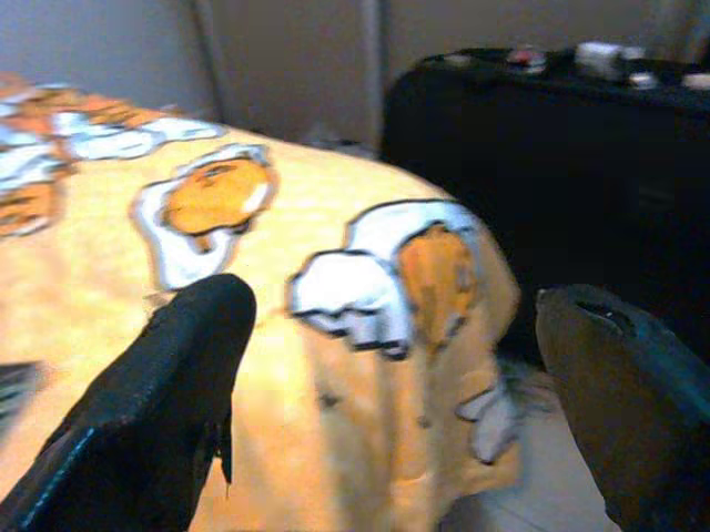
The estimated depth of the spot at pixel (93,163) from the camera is 0.506 metres.
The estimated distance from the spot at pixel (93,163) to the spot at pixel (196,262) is 0.247 metres.
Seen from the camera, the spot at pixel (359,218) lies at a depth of 0.409 metres.
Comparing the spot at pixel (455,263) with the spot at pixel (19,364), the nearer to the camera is the spot at pixel (19,364).
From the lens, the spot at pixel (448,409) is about 0.470 metres away.
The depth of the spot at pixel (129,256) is 0.373 metres.
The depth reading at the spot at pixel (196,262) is 0.365 metres.
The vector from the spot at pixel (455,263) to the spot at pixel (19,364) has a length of 0.348 metres.
